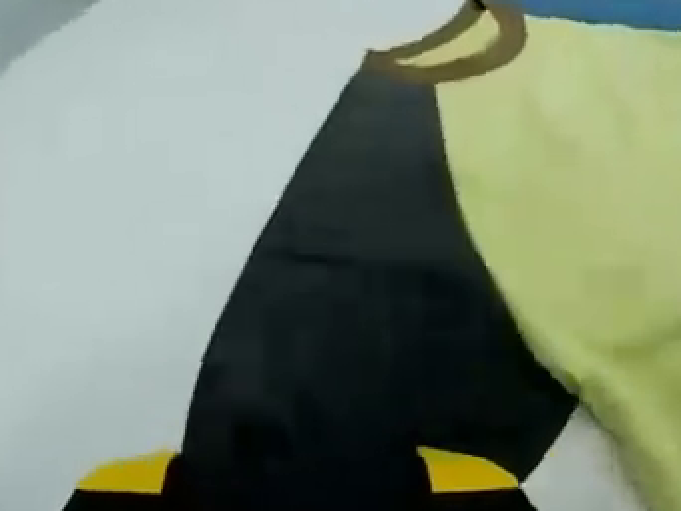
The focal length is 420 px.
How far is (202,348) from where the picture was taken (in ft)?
0.57

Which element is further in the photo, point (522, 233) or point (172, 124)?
point (172, 124)

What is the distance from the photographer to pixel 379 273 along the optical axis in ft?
0.55

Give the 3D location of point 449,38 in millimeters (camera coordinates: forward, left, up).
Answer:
(265, -79, 153)

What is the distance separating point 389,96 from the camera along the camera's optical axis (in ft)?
0.78

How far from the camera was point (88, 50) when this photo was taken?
0.45 metres

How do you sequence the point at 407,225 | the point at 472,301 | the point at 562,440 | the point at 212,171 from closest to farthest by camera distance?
the point at 562,440, the point at 472,301, the point at 407,225, the point at 212,171

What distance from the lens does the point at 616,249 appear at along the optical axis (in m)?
0.16

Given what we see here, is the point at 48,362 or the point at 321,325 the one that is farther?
the point at 48,362

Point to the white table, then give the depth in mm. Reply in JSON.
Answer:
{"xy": [118, 168], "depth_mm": 263}

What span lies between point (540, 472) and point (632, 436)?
0.128ft

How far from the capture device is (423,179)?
0.640ft

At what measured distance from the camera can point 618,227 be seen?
16.3 centimetres

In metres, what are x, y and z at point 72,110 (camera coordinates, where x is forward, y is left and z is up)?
(0.345, 0.265, 0.149)

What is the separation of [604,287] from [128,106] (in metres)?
0.36

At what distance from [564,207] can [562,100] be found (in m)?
0.08

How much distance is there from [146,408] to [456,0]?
367mm

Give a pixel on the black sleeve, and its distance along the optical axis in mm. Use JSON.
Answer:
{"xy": [347, 287], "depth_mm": 167}

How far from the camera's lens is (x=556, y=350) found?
138 millimetres
